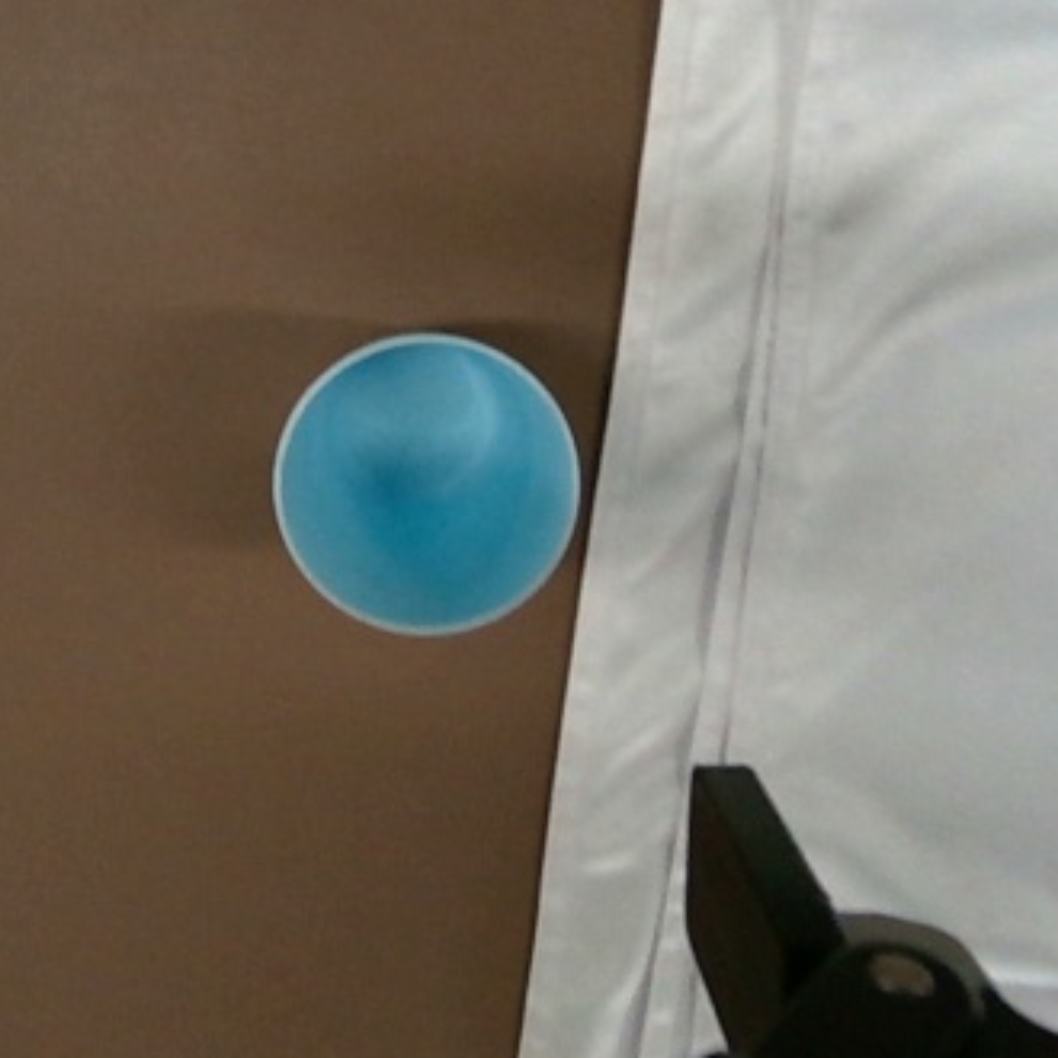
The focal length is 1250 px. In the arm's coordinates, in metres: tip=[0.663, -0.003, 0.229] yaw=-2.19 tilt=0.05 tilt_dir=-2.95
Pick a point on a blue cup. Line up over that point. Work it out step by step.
Blue cup: pixel (428, 466)
Spot straight below the gripper: (348, 462)
Gap right in the picture ≈ 0.025 m
Gap up in the picture ≈ -0.003 m
Picture right, in the arm's axes = (cos(yaw), sin(yaw)) = (cos(-2.19), sin(-2.19)) = (-0.580, -0.814)
Picture up, in the arm's axes = (-sin(yaw), cos(yaw)) = (0.814, -0.580)
Move = gap right * picture right + gap up * picture up = 0.025 * (-0.580, -0.814) + (-0.003) * (0.814, -0.580) = (-0.017, -0.019) m
New position = tip + move = (0.663, -0.003) + (-0.017, -0.019) = (0.646, -0.022) m
Length of the move = sqrt((-0.017)^2 + (-0.019)^2) = 0.025 m
Lined up to begin with (within 0.02 m)? 0.025 >= 0.02, so no
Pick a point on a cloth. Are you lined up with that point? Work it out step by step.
Cloth: pixel (1011, 482)
Spot straight below the gripper: (348, 462)
Gap right in the picture ≈ 0.215 m
Gap up in the picture ≈ -0.012 m
Picture right, in the arm's axes = (cos(yaw), sin(yaw)) = (cos(-2.19), sin(-2.19)) = (-0.580, -0.814)
Picture up, in the arm's axes = (-sin(yaw), cos(yaw)) = (0.814, -0.580)
Move = gap right * picture right + gap up * picture up = 0.215 * (-0.580, -0.814) + (-0.012) * (0.814, -0.580) = (-0.134, -0.168) m
New position = tip + move = (0.663, -0.003) + (-0.134, -0.168) = (0.529, -0.171) m
Length of the move = sqrt((-0.134)^2 + (-0.168)^2) = 0.215 m
Lined up (within 0.02 m)? 0.215 >= 0.02, so no
